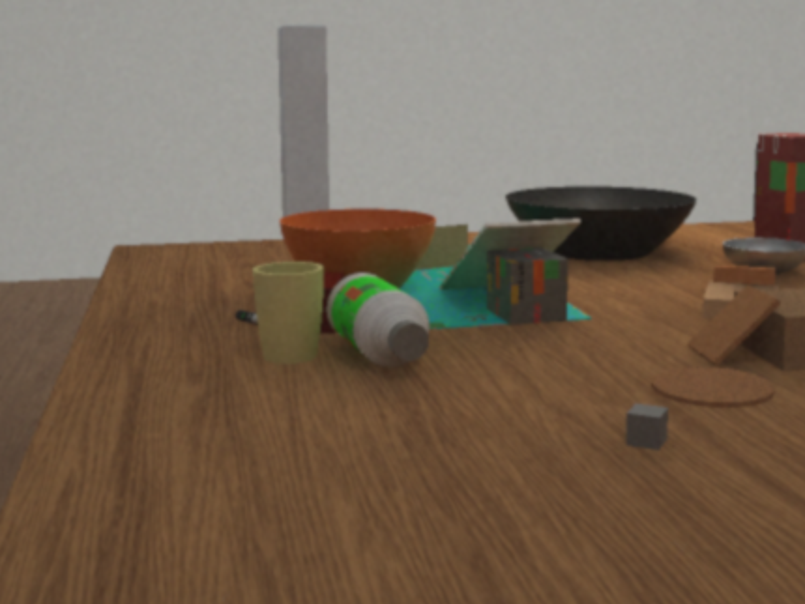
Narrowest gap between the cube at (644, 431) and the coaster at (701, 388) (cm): 8 centimetres
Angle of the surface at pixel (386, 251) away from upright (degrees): 21°
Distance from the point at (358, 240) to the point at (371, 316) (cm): 22 centimetres
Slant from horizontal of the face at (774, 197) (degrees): 90°
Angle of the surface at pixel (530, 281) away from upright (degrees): 0°
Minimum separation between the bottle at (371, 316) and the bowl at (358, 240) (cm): 11 centimetres
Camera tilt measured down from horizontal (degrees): 13°
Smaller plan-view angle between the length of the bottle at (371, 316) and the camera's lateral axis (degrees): 71°
